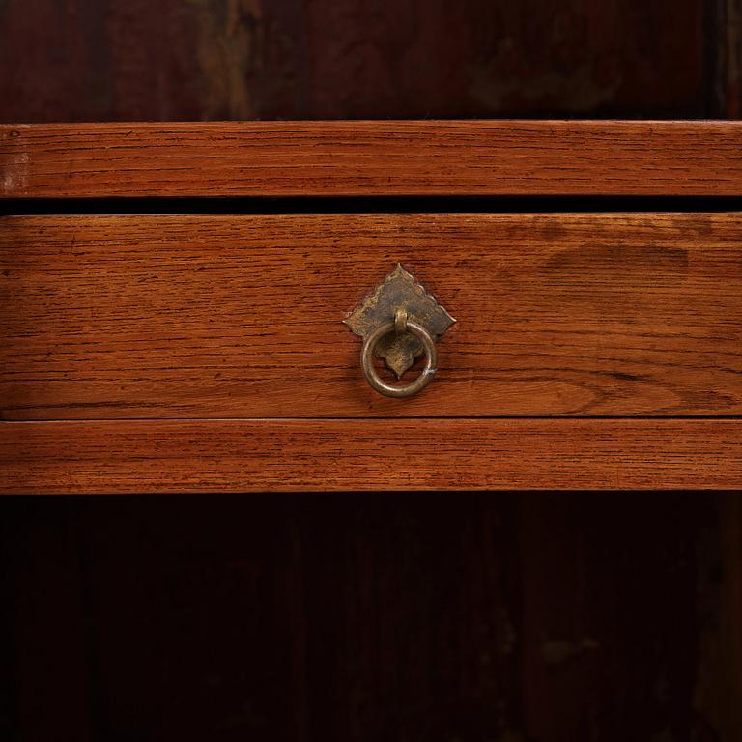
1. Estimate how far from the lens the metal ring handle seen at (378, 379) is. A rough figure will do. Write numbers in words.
Five hundred four millimetres.
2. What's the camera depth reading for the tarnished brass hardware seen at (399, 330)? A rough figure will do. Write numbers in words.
Five hundred six millimetres.
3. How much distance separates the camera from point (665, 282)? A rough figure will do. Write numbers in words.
Five hundred seventeen millimetres.
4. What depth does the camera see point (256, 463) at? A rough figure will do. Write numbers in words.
Five hundred twenty-one millimetres.
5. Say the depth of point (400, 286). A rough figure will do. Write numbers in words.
Five hundred eleven millimetres.
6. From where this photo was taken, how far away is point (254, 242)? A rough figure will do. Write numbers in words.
Five hundred fourteen millimetres.
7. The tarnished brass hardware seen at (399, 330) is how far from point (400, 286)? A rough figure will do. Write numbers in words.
Twenty-four millimetres.
